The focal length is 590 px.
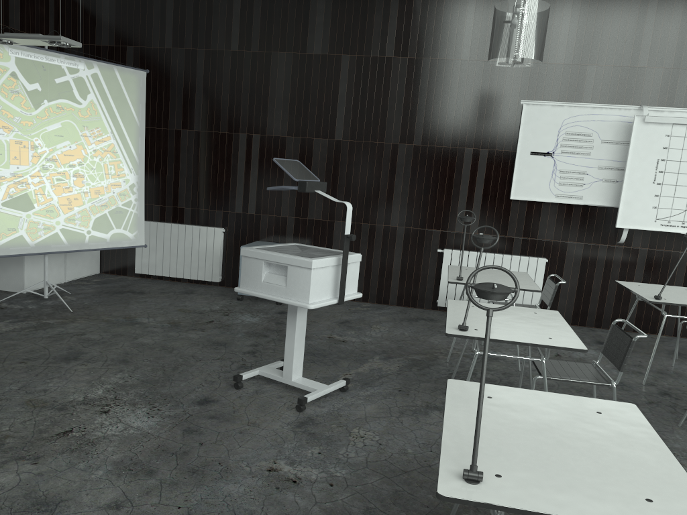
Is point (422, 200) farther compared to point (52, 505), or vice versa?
point (422, 200)

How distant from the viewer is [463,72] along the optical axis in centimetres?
611

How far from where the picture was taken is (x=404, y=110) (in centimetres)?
625

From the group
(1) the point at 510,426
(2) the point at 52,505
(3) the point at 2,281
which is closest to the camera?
(1) the point at 510,426

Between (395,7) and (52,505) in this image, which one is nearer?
(52,505)

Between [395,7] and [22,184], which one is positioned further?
[395,7]

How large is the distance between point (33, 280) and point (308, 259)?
12.9 ft

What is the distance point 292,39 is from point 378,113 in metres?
1.23

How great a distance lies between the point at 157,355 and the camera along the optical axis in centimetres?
438

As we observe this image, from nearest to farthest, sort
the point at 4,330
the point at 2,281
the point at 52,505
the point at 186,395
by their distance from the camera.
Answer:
the point at 52,505, the point at 186,395, the point at 4,330, the point at 2,281

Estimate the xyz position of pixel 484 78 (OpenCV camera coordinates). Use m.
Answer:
(1.44, -1.83, 6.08)

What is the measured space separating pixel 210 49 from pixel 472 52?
2.84 m

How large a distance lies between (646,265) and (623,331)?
3.07m

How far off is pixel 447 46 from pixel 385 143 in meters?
1.16

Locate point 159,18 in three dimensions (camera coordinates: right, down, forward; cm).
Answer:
(-205, -267, 663)

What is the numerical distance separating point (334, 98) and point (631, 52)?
2.98m

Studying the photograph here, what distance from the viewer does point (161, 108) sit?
6.74m

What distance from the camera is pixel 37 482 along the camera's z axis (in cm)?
261

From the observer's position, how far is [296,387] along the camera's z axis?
3934 mm

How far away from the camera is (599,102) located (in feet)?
19.3

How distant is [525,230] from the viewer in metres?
6.18

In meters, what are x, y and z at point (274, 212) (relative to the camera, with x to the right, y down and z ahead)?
(-0.78, -0.50, 6.65)

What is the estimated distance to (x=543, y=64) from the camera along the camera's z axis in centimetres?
596
